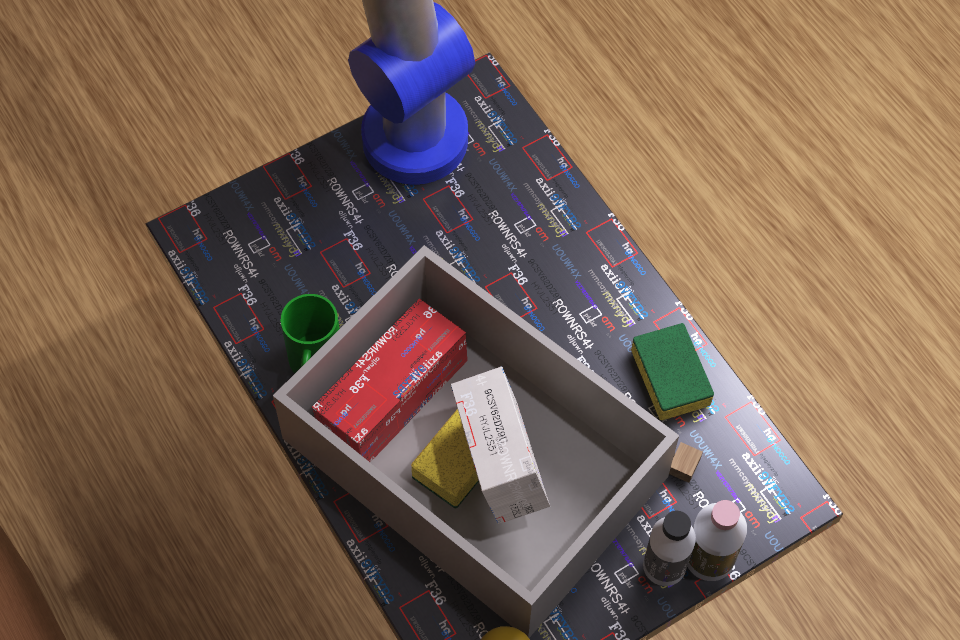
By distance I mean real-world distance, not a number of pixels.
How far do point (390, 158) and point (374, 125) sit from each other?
2.18 inches

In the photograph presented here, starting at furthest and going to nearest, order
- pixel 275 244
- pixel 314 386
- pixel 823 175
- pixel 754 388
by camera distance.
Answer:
1. pixel 823 175
2. pixel 754 388
3. pixel 275 244
4. pixel 314 386

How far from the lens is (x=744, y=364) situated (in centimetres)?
300.0

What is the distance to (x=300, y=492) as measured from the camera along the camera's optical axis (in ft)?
9.449

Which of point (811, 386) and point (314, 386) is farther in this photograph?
point (811, 386)

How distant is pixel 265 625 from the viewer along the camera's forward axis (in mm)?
2771

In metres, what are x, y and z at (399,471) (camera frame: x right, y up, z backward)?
(-0.095, -0.179, -2.011)

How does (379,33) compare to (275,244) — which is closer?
(379,33)

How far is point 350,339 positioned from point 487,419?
203 millimetres

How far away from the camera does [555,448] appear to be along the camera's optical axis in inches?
79.78

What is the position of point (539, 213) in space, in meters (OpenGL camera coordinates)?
(0.076, 0.137, -2.183)

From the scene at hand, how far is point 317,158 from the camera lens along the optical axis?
2220 millimetres

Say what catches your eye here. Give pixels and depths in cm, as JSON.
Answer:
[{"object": "block", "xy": [685, 462], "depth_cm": 200.0}, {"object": "sponge", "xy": [672, 371], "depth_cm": 204.3}]

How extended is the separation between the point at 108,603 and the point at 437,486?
1027 mm

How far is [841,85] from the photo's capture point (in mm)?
3284

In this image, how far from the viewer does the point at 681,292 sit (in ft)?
10.064

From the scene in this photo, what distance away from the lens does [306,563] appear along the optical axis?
9.256 ft

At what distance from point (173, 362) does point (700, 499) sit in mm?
1281
